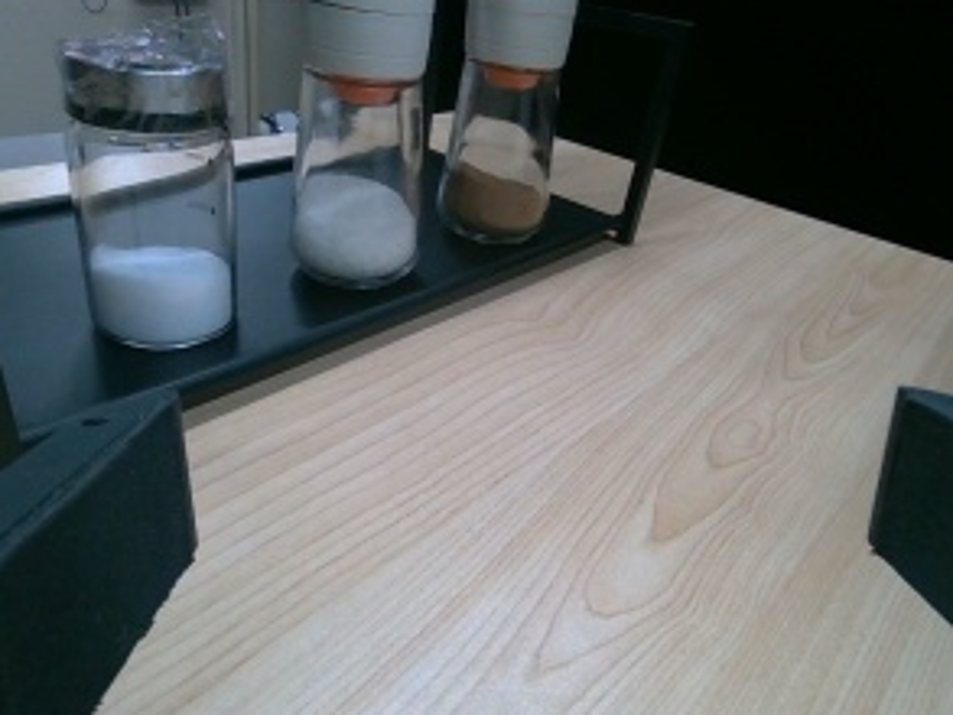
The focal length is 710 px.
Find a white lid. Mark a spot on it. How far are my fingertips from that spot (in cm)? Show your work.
Where the fingertips would meet: at (515, 418), depth ≈ 11.4 cm
White lid: at (365, 17), depth ≈ 30.8 cm
Forward = object depth - fingertip depth = 30.8 - 11.4 = 19.4 cm
Right of the fingertips ≈ -4.9 cm
Down from the fingertips ≈ -16.3 cm
Total distance = sqrt(forward^2 + right^2 + down^2) = sqrt(19.4^2 + (-4.9)^2 + (-16.3)^2) = 25.8 cm
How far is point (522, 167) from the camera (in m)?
0.421
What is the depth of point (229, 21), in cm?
165.0
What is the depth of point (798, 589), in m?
0.247
